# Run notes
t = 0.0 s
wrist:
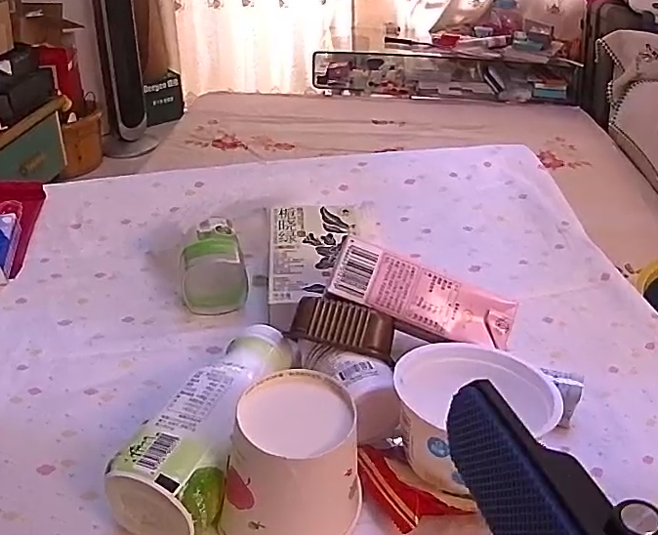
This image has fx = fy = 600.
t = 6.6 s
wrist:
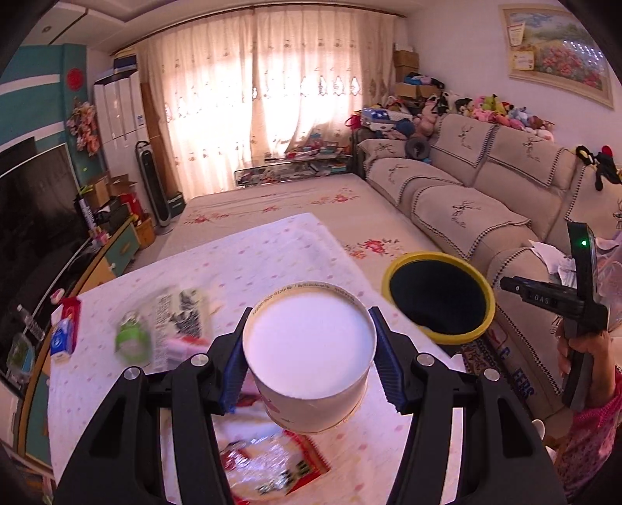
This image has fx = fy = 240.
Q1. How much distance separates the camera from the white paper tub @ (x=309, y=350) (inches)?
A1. Roughly 3.4 inches.

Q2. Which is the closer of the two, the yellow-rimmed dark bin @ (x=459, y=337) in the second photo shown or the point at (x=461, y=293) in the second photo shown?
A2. The yellow-rimmed dark bin @ (x=459, y=337) in the second photo shown.

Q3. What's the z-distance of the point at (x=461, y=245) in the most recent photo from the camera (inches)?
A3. Roughly 39.6 inches.

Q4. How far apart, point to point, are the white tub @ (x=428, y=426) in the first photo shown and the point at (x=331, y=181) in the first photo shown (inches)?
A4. Roughly 14.4 inches.

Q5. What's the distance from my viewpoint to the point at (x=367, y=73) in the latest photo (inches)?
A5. Roughly 84.1 inches.

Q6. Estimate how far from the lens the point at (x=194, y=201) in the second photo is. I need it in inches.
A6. Roughly 88.2 inches.

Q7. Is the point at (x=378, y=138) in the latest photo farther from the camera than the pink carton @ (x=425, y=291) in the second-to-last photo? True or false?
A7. True.

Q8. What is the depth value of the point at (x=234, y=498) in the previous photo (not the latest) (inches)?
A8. Roughly 10.5 inches.

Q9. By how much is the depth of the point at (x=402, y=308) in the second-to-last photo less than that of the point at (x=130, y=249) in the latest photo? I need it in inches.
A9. 48.9 inches.

